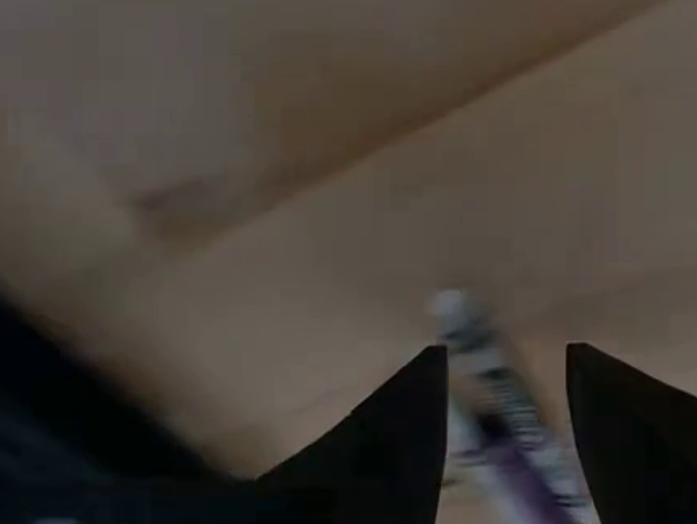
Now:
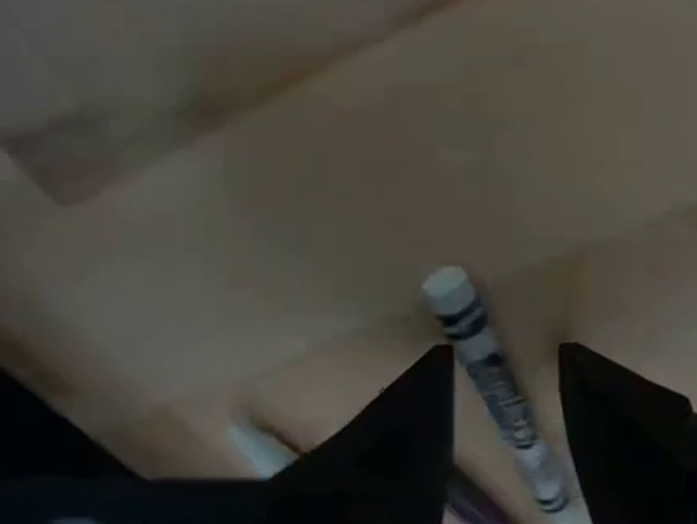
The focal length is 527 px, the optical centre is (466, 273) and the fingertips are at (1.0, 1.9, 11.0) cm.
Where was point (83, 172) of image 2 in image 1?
[198, 225]
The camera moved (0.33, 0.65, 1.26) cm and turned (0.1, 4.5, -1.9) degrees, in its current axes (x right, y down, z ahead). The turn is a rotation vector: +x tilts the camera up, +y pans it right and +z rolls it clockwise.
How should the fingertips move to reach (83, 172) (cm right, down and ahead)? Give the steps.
Match in image 1: (198, 225)
Lens distortion: small
Corrected for the turn = (198, 225) rotated by (-0.1, -4.5, 1.9) degrees = (146, 214)
Shift in x = 146 - 83 = 63 px
Pixels from centre = 146 - 466 = -320 px
Depth = (focal length * move right - pixels from centre * move ahead) / shift = (527 * 0.33 - (-320) * 1.26) / 63 = (173.91 - (-403.2)) / 63 = 577.11 / 63 = 9.2 cm
Right of the camera = (x - centre x) * depth / focal length = (83 - 466) * 9.2 / 527 = -6.7 cm
Down from the camera = (y - centre y) * depth / focal length = (172 - 273) * 9.2 / 527 = -1.8 cm
From the fingertips = (right, down, depth) - fingertips = (-6.7, -1.8, 9.2) - (1.0, 1.9, 11.0) = (-7.7, -3.7, -1.8) cm
Between the fingers? no
